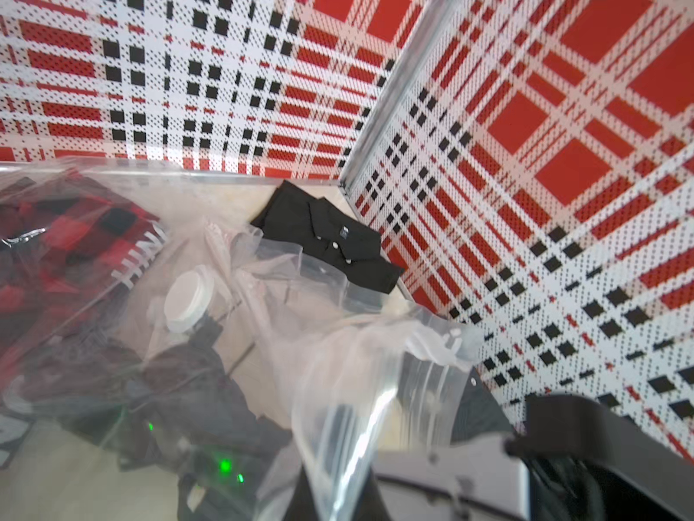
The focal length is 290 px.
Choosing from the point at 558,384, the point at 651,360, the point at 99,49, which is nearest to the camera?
the point at 99,49

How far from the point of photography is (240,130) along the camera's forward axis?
579 millimetres

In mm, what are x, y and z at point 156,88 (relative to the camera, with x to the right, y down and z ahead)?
(-308, -260, 453)

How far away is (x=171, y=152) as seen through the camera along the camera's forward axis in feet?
1.790

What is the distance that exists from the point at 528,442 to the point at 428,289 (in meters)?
0.567

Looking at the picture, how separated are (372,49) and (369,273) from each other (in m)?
0.411

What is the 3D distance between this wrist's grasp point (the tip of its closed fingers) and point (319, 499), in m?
0.034

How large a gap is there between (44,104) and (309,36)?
1.363 feet

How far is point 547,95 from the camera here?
0.463 metres

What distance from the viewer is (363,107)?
26.26 inches

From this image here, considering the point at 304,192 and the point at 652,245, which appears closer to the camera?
the point at 652,245

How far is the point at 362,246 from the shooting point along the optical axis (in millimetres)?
624

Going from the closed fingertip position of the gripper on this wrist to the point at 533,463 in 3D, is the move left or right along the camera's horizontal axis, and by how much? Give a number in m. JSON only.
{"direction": "right", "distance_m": 0.073}

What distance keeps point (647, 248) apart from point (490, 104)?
12.05 inches

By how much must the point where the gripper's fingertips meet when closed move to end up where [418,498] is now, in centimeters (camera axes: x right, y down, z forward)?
(3.4, 4.3, 2.8)

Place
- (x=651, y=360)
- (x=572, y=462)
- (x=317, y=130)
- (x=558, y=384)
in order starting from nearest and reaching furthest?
(x=572, y=462) → (x=651, y=360) → (x=558, y=384) → (x=317, y=130)

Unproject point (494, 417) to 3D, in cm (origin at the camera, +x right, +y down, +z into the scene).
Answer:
(26.0, 26.0, 53.5)

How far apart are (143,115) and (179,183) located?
113 mm

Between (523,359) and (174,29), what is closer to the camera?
(174,29)

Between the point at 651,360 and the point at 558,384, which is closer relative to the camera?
the point at 651,360

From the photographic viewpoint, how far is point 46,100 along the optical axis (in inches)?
15.63

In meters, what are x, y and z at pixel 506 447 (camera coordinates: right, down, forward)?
(0.063, 0.070, 0.120)

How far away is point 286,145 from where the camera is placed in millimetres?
652

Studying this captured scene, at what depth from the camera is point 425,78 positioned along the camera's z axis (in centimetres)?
61.2

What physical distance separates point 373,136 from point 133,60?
48.1cm

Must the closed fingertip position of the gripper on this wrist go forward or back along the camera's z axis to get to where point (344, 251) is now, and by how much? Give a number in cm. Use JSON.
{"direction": "forward", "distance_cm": 48.9}

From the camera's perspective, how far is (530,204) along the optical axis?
1.635ft
